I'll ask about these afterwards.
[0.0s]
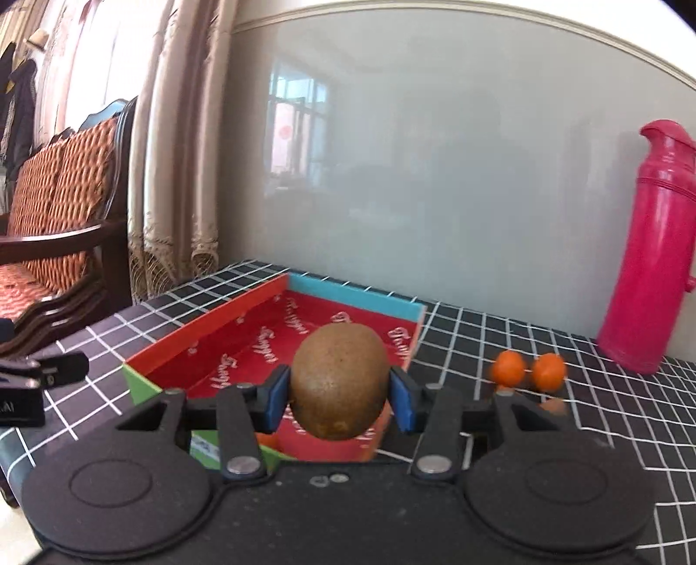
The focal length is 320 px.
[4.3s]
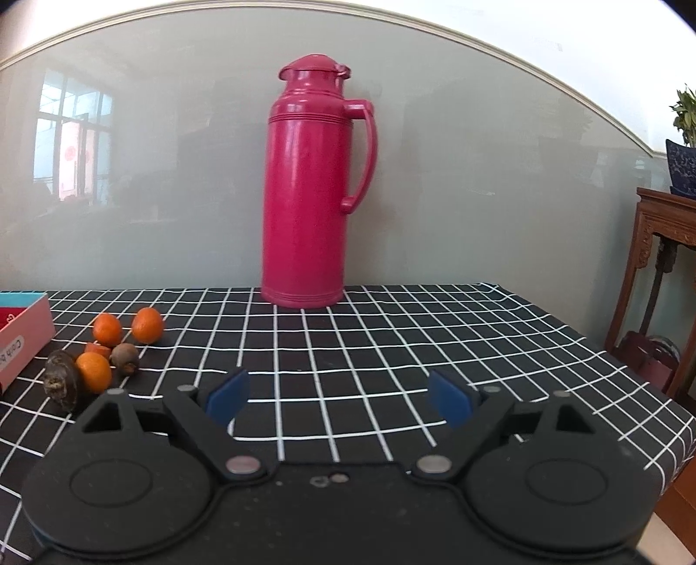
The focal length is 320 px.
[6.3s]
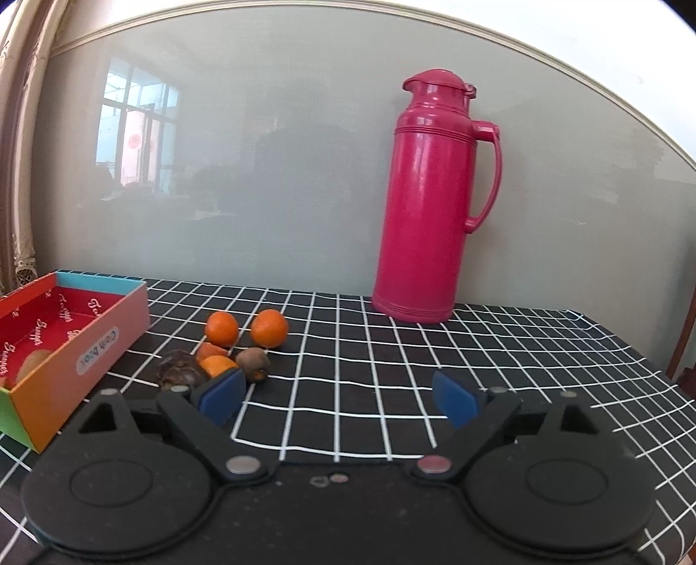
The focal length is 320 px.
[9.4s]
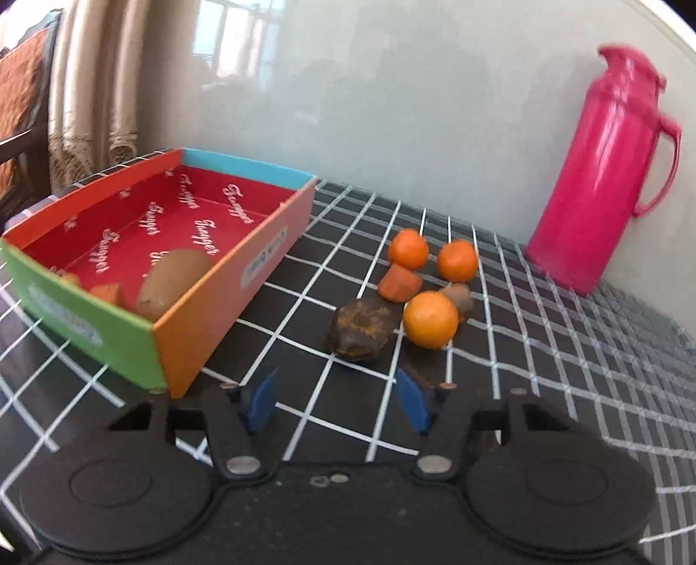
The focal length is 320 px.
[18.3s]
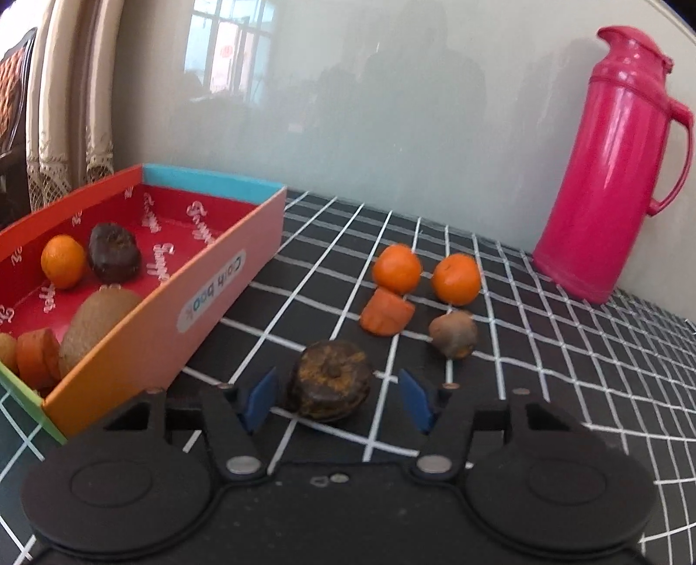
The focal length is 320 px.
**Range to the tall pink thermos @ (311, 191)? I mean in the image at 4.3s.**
~0.433 metres.

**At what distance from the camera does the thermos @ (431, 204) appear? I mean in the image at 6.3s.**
~0.426 metres.

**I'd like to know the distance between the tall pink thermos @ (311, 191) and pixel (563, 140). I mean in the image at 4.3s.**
~0.691 metres.

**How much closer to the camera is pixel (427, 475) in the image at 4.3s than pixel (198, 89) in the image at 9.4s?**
0.423 metres.

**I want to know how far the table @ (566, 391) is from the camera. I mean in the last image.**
~0.192 metres.

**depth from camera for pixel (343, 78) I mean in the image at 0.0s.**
~0.497 metres.

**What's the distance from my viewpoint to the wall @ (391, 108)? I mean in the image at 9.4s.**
~0.433 metres.

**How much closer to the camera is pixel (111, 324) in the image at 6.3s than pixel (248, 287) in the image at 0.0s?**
0.231 metres.

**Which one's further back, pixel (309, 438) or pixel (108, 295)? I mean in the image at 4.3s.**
Pixel (108, 295).

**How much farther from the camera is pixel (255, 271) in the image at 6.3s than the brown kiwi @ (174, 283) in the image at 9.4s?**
0.407 metres.

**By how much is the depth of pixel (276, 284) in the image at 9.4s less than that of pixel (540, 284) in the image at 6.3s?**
0.337 metres.

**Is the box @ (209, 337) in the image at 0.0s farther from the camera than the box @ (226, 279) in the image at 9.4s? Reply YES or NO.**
YES.

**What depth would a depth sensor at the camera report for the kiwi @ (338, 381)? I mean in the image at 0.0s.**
~0.114 metres.

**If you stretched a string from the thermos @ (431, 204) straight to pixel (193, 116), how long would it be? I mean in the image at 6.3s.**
~0.437 metres.

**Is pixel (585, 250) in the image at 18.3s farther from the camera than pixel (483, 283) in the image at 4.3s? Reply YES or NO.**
NO.

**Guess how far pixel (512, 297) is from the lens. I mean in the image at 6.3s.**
~0.595 metres.

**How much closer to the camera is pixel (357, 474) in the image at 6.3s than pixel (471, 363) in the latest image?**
0.150 metres.

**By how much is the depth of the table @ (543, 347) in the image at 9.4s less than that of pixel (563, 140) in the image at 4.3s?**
0.355 metres.

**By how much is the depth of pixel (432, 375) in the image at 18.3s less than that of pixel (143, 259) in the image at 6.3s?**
0.354 metres.

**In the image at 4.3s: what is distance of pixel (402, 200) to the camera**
~0.584 metres.

